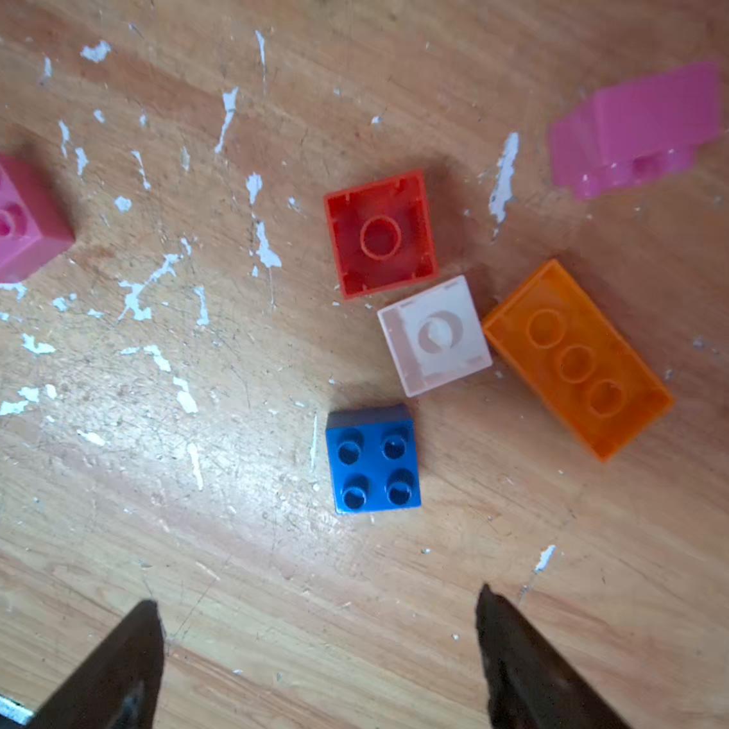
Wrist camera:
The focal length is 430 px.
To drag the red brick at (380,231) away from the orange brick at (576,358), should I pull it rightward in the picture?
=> no
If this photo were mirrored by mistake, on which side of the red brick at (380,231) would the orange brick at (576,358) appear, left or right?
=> left
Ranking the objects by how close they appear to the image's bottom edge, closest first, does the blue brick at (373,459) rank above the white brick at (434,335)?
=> yes
